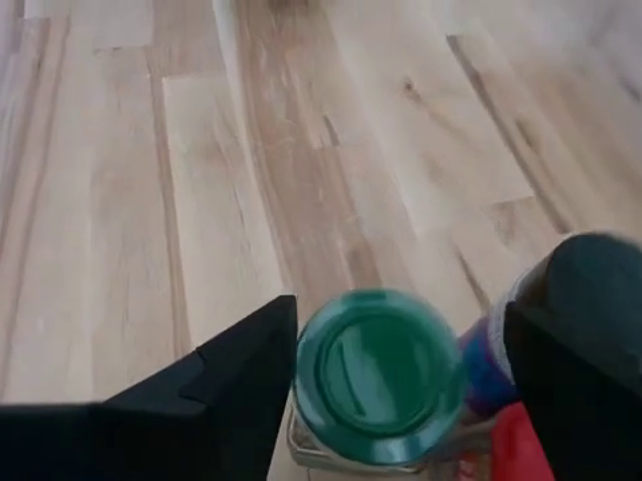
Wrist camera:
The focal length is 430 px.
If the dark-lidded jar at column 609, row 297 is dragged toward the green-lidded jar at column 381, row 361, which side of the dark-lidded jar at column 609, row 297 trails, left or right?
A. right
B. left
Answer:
A. right
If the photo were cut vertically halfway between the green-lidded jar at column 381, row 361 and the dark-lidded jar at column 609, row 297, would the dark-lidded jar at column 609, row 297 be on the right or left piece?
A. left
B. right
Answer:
B. right
